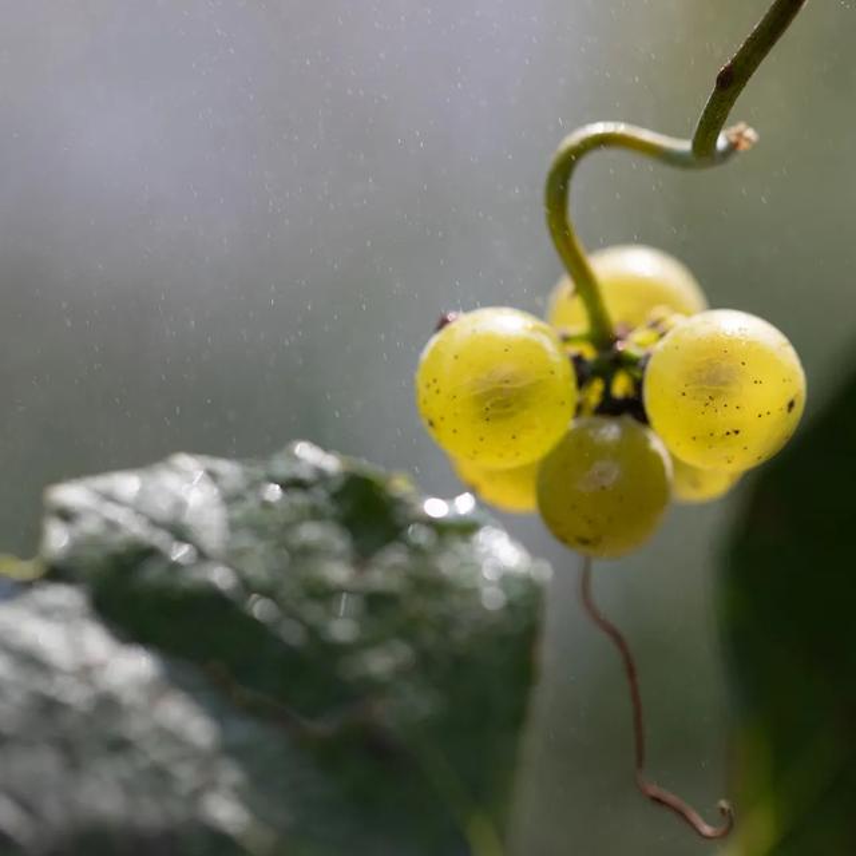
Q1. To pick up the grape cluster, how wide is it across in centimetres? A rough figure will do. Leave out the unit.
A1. 4

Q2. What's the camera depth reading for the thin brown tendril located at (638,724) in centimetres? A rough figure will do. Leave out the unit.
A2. 20

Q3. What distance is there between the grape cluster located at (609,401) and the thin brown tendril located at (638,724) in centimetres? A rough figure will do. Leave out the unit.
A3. 3

